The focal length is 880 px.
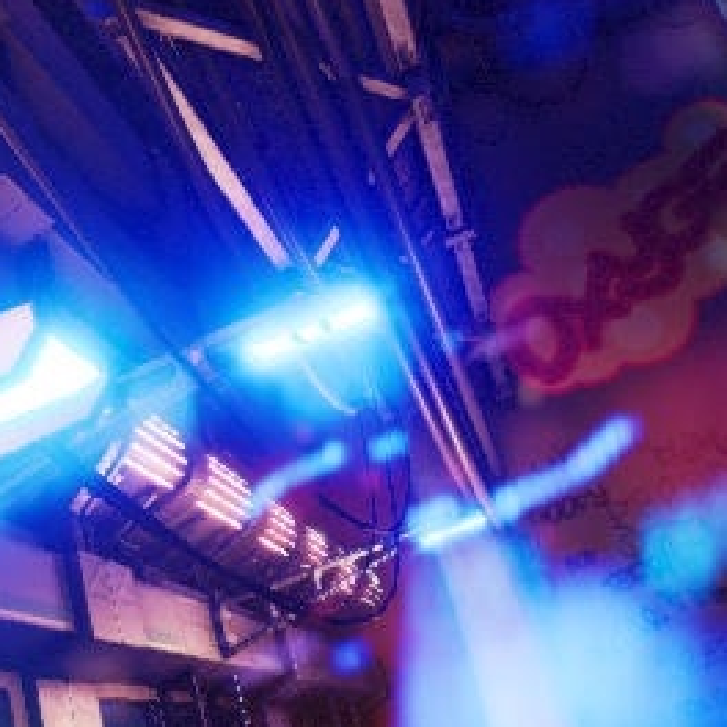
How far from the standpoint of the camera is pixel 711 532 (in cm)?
1384

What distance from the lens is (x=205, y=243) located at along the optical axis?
1680 centimetres

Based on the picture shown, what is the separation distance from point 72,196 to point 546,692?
8660 millimetres

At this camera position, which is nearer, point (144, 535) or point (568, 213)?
point (144, 535)

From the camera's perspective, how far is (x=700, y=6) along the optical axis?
57.1 ft

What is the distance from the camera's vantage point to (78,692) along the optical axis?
23.9 feet

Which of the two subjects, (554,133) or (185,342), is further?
(554,133)

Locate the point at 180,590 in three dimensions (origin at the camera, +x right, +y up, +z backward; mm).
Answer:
(-2057, -2623, -9860)

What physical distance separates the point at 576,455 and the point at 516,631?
3.87m

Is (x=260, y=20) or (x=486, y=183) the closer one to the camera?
(x=260, y=20)

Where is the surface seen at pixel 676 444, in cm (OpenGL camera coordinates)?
(531, -143, -1458)

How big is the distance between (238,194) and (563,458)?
8.40m

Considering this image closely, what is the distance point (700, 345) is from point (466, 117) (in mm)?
6690

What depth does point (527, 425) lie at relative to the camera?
15.4 m

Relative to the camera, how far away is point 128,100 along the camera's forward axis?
16468 millimetres

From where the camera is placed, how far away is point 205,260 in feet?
53.4

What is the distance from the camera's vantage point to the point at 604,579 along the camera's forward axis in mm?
13972

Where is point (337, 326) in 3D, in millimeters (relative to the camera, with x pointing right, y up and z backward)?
(-133, 177, -5051)

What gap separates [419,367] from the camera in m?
7.96

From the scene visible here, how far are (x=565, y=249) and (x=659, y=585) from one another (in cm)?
642

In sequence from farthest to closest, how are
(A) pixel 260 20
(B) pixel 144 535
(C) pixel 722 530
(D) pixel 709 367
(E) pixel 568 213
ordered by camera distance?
1. (E) pixel 568 213
2. (D) pixel 709 367
3. (C) pixel 722 530
4. (B) pixel 144 535
5. (A) pixel 260 20

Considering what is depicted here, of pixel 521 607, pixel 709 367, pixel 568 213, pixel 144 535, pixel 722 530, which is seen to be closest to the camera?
pixel 144 535

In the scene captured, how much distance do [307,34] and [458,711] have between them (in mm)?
12879
